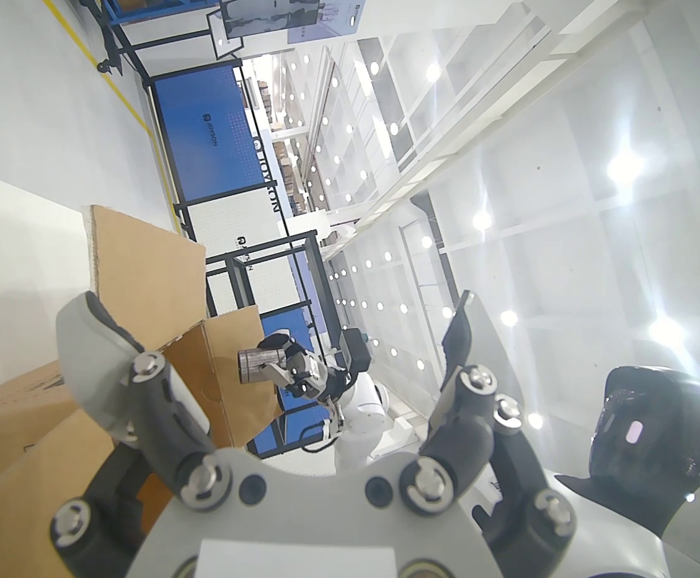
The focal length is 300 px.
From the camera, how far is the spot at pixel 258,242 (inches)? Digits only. 119.7
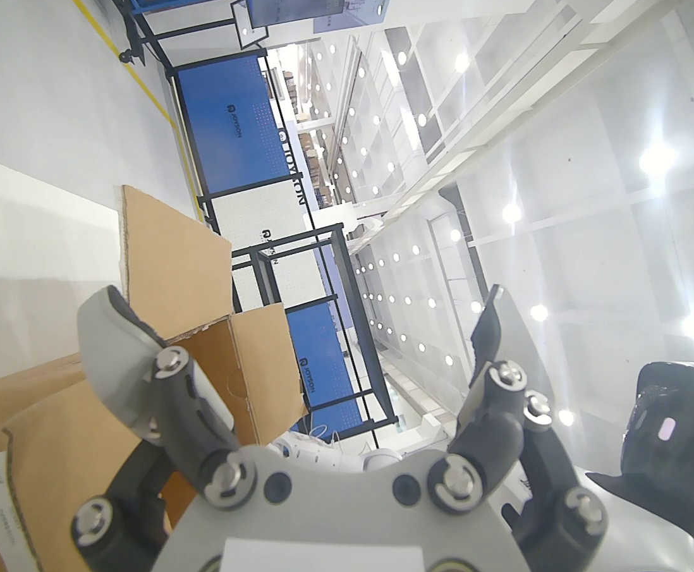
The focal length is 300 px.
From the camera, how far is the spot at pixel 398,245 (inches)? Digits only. 278.7
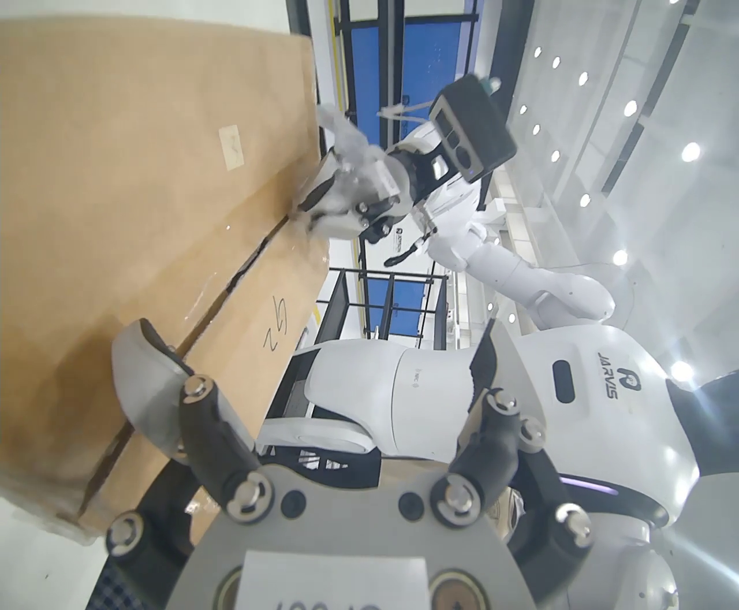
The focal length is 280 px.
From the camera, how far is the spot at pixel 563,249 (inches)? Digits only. 165.3
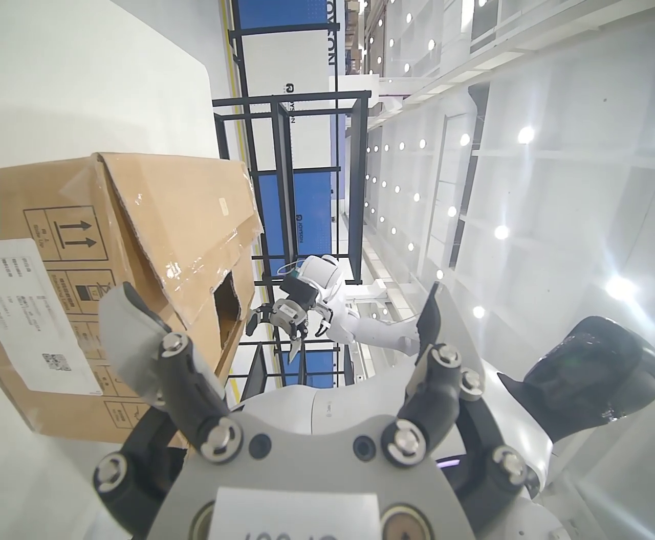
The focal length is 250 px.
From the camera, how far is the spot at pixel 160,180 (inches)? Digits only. 6.6
